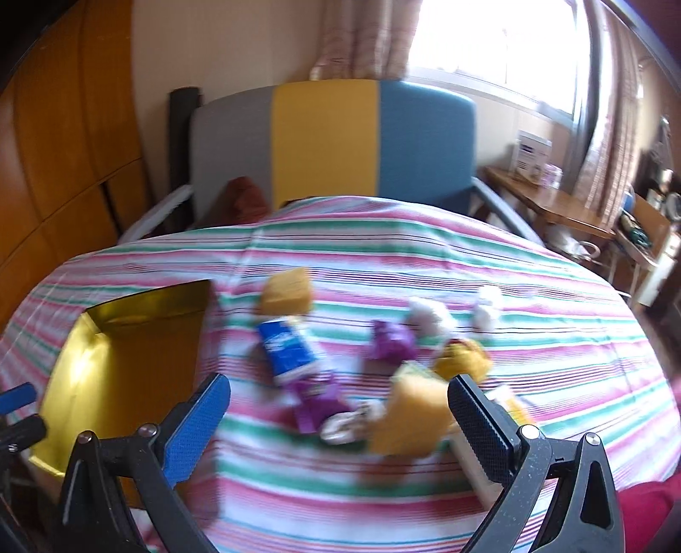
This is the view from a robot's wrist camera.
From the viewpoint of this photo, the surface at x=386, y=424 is 19.1 centimetres away.
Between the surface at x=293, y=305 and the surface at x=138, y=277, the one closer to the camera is the surface at x=293, y=305.
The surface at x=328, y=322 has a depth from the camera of 33.3 centimetres.
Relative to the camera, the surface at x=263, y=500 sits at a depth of 17.0 centimetres.
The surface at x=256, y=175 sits 87.7 centimetres from the camera.
